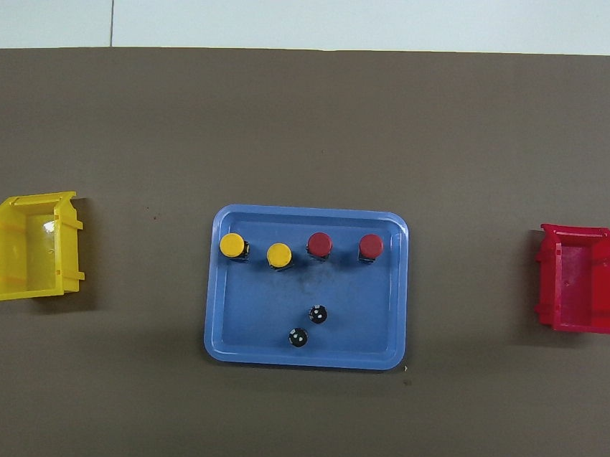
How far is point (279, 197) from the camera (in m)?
0.88
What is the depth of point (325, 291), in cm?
84.0
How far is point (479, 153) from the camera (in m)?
0.88
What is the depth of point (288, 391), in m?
0.83
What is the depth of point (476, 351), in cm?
83.9
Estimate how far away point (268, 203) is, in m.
0.87
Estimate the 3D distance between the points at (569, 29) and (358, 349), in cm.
70.5
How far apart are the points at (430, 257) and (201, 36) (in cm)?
58.2
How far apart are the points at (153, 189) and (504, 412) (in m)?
0.72
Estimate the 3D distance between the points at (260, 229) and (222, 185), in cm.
10.8
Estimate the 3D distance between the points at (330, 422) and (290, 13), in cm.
73.9
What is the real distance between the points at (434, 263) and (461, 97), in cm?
30.7
